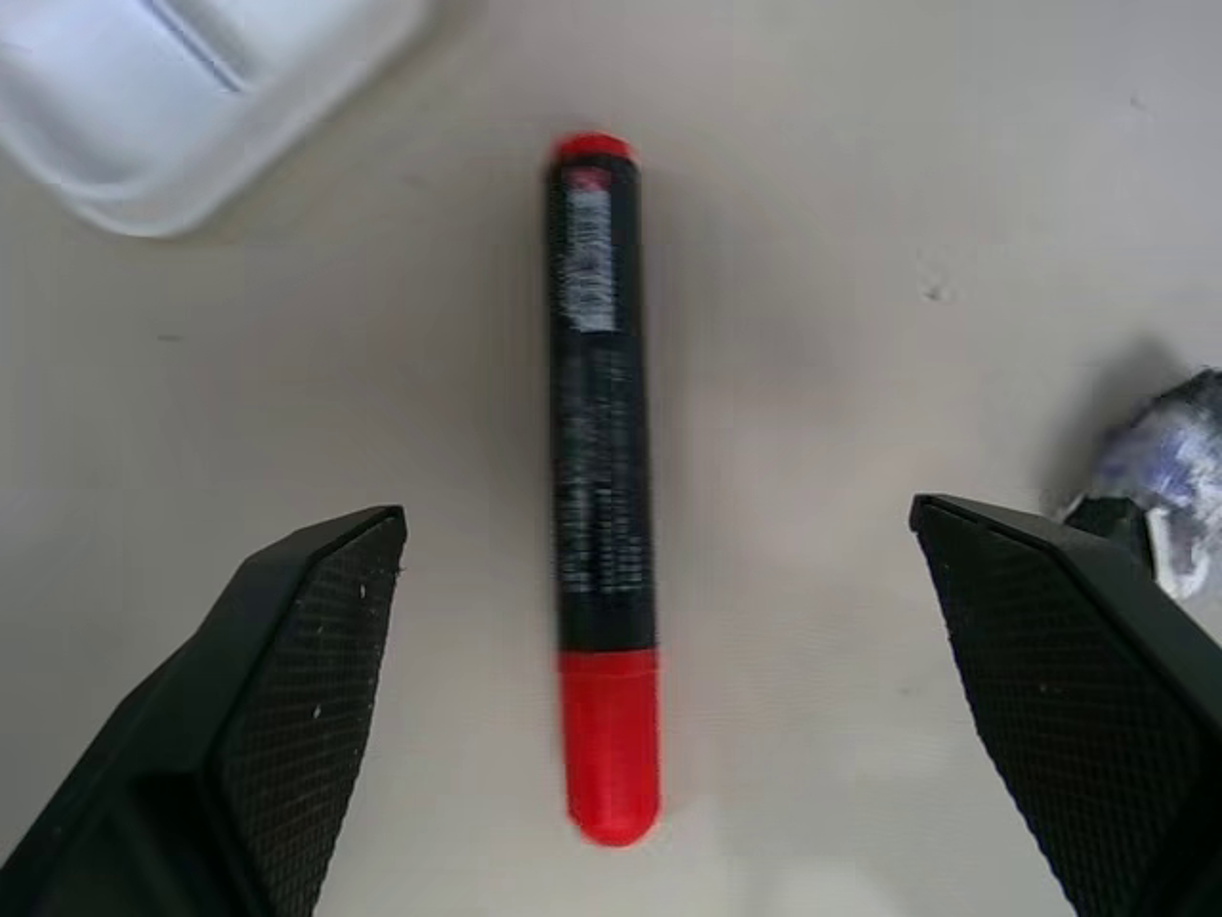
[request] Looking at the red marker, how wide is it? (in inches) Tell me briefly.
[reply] The red marker: about 0.7 inches.
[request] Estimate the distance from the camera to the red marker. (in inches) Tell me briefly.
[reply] Maybe 5.4 inches.
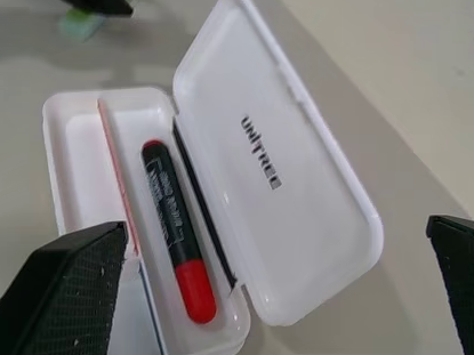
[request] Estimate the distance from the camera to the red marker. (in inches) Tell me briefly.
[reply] Maybe 9.9 inches.
